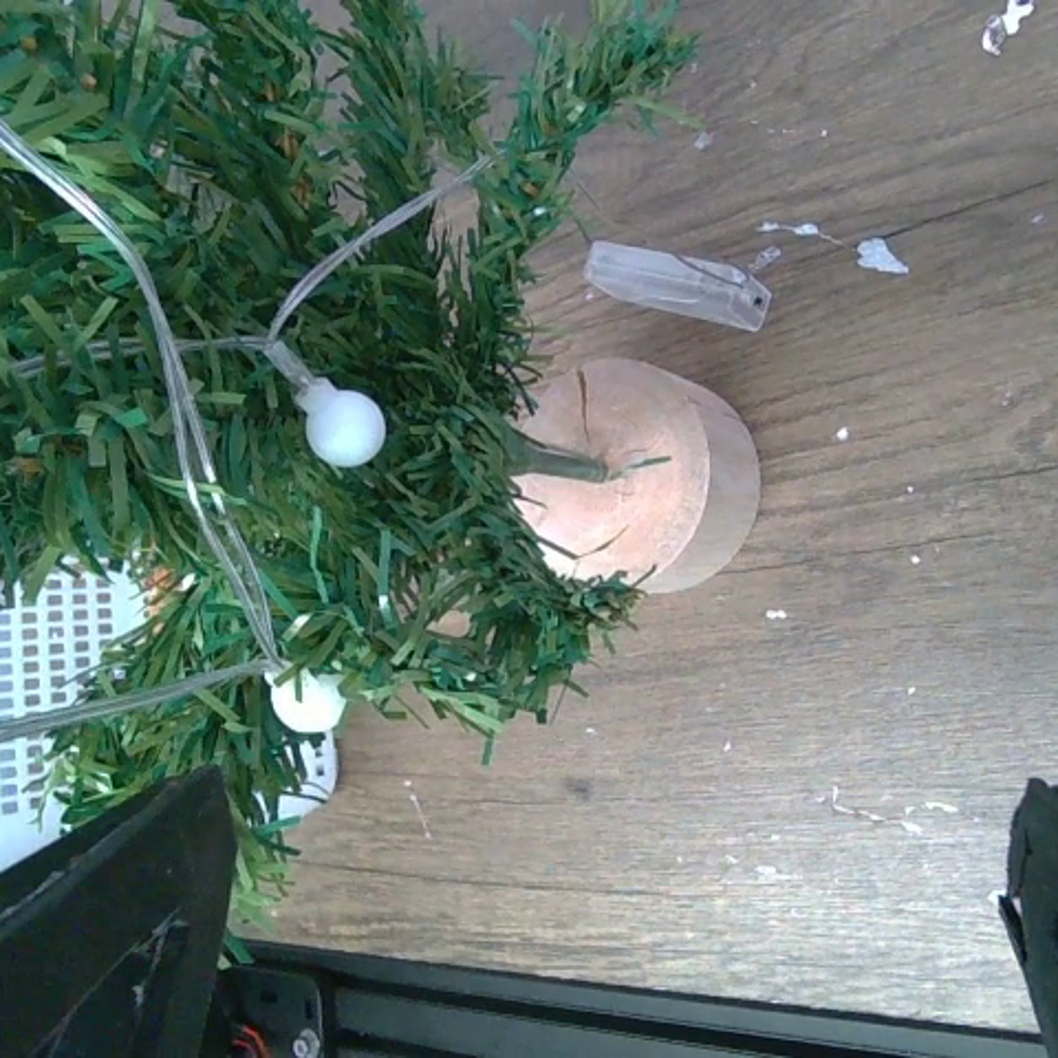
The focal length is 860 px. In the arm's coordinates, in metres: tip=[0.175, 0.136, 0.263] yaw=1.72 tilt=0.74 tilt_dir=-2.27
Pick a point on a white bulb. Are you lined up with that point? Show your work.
White bulb: pixel (318, 710)
Where the gripper would land if it went straight down: (1012, 681)
Error right in the picture ~ -0.084 m
Error up in the picture ~ 0.007 m, after correcting for the viewing angle (in raw pixels, the point is below the landing spot)
Picture right, in the arm's axes = (cos(yaw), sin(yaw)) = (cos(1.72), sin(1.72)) = (-0.149, 0.989)
Picture up, in the arm's axes = (-sin(yaw), cos(yaw)) = (-0.989, -0.149)
Move = error right * picture right + error up * picture up = -0.084 * (-0.149, 0.989) + 0.007 * (-0.989, -0.149) = (0.006, -0.084) m
Target = tip + move = (0.175, 0.136) + (0.006, -0.084) = (0.181, 0.052) m
Length of the move = sqrt(0.006**2 + (-0.084)**2) = 0.084 m
Lined up (within 0.02 m)? 0.084 >= 0.02, so no
